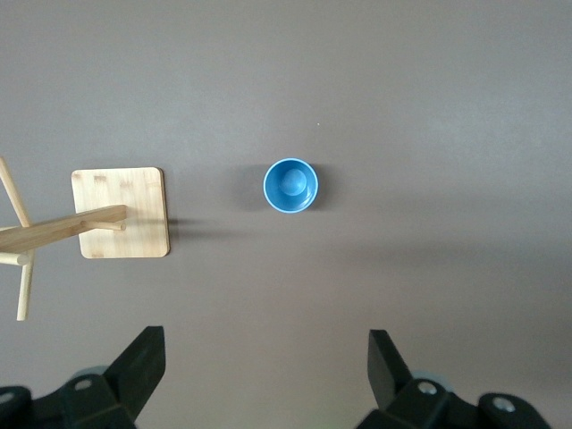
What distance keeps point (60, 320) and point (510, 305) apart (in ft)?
2.77

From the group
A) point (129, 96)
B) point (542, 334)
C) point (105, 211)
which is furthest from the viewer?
point (542, 334)

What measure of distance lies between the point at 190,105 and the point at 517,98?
1.794ft

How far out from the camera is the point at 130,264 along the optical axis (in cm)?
63.5

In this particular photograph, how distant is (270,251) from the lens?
0.62m

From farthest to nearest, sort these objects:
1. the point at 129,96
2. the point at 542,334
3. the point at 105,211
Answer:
the point at 542,334 → the point at 129,96 → the point at 105,211

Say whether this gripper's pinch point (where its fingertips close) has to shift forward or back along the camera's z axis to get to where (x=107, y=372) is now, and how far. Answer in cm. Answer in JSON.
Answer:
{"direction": "back", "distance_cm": 4.8}

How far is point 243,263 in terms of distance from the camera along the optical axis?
628 millimetres

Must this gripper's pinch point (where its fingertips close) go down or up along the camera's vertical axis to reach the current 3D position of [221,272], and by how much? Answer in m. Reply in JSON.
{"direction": "down", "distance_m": 0.036}

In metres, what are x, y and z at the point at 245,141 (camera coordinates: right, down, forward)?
(-0.074, -0.131, 0.594)

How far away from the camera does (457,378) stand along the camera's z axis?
0.65 metres

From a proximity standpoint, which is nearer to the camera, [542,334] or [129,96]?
[129,96]

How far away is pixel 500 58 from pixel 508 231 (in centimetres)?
29.0

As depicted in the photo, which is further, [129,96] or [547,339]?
[547,339]

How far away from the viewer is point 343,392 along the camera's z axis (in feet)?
2.17

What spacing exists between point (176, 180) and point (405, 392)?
22.36 inches

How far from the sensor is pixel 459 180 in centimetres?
59.3

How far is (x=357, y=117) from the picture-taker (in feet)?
1.91

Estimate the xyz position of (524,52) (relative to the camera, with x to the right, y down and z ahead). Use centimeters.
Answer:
(38.2, -27.0, 55.7)

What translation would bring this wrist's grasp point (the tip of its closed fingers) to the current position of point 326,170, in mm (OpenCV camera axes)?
(75, -145, 433)

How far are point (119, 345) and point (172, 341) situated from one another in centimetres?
10.6

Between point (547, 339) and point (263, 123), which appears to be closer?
point (263, 123)

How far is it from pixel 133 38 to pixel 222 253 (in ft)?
1.28

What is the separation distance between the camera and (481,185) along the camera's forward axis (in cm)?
59.3

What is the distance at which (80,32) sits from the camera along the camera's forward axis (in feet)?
1.88

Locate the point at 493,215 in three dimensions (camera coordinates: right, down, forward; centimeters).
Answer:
(35.8, -0.4, 60.1)

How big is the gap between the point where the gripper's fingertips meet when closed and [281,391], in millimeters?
572
